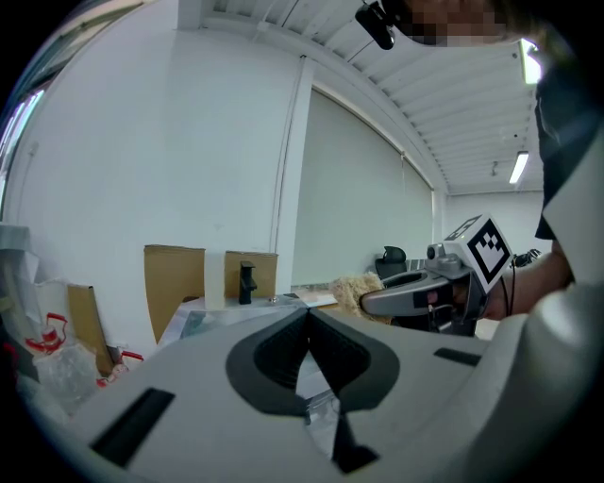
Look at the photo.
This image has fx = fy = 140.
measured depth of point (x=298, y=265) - 100 cm
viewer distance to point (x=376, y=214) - 143 cm
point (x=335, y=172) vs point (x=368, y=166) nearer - point (x=335, y=172)
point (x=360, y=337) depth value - 6 cm
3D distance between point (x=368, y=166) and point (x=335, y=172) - 53 cm
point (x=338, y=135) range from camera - 115 cm
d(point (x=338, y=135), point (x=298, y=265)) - 123 cm
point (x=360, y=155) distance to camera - 130 cm
